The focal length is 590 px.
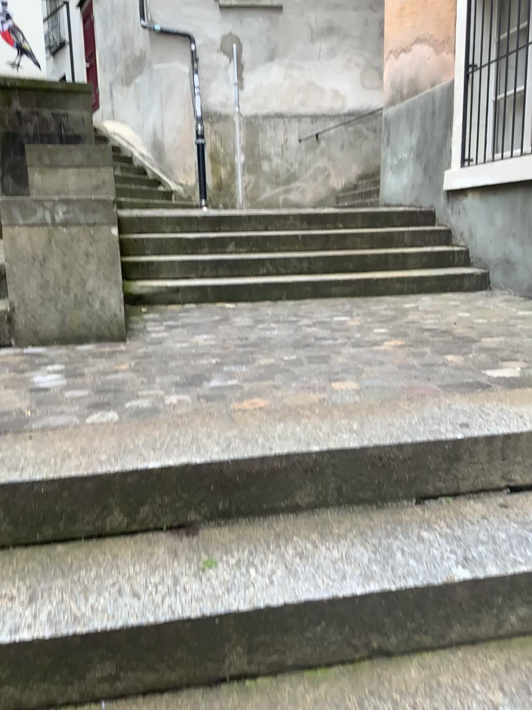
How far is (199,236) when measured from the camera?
15.7 ft

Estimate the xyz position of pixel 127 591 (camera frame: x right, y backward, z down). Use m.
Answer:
(-0.28, -1.21, 0.50)

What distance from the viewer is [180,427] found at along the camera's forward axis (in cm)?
167

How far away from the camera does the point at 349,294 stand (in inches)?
169

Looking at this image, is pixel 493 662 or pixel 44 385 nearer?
pixel 493 662

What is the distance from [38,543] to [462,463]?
1.06 meters

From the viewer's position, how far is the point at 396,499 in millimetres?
1516

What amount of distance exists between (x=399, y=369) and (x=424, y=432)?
0.73m

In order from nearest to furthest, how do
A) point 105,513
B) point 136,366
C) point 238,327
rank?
point 105,513
point 136,366
point 238,327

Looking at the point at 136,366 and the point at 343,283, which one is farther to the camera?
the point at 343,283

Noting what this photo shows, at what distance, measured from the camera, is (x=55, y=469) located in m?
1.42

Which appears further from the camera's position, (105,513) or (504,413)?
(504,413)

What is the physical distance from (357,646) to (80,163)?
326 centimetres

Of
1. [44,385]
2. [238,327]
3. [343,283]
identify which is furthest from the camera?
[343,283]

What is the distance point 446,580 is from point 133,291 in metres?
3.31

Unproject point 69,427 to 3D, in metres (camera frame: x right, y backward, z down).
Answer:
(-0.56, -1.69, 0.23)

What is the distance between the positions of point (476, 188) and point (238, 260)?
1864 millimetres

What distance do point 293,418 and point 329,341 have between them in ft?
3.82

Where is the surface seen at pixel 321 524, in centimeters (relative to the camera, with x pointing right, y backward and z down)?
(14, -144, 43)

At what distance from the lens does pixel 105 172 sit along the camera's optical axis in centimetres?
363

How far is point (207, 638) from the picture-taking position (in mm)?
1138

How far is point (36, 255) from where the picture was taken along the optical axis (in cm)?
264

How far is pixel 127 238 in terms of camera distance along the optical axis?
468 cm
